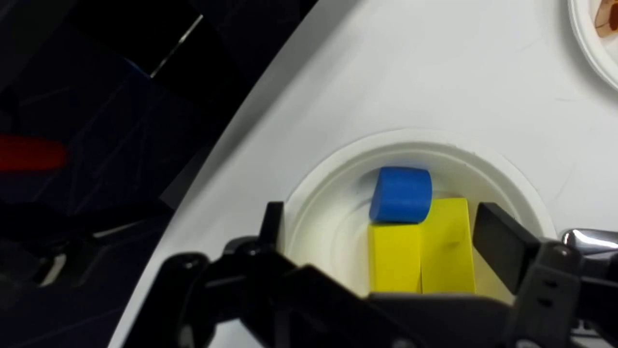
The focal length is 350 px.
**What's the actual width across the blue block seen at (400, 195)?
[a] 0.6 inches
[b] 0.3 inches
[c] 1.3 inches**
[c]

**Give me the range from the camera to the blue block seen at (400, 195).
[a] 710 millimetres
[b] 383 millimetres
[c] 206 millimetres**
[c]

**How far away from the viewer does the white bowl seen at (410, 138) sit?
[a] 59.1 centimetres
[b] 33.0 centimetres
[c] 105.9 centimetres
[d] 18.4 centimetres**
[d]

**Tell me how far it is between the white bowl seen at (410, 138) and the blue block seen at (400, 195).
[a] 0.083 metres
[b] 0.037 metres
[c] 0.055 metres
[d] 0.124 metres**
[b]

